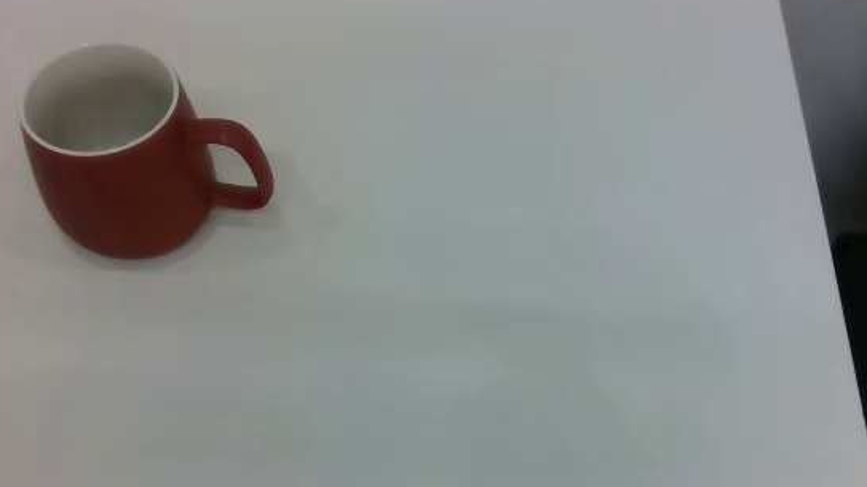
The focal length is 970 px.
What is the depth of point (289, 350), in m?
0.529
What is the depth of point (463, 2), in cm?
66.1
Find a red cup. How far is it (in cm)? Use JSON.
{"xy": [110, 154], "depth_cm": 48.0}
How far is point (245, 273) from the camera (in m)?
0.551
